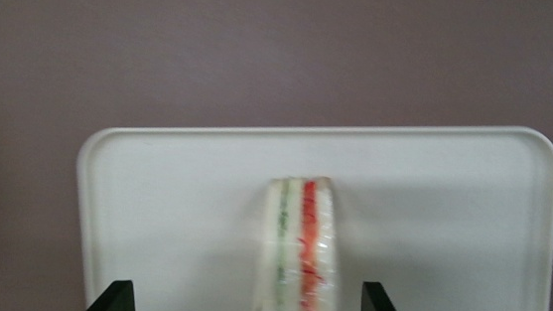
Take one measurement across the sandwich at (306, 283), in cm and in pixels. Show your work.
Real size ≈ 5.7 cm
Edge pixels: (256, 280), (338, 286)
Size in the image = √((338 − 256)² + (286 − 280)²) = 82 px
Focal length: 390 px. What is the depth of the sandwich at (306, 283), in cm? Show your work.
Distance from the camera = focal length × real size / size in the image = 390 × 5.7 / 82 = 27.1 cm
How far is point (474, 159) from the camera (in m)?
0.306
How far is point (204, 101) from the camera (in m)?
0.312
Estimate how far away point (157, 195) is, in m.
0.321
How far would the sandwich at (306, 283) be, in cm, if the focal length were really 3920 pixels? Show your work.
Distance from the camera = focal length × real size / size in the image = 3920 × 5.7 / 82 = 272.5 cm
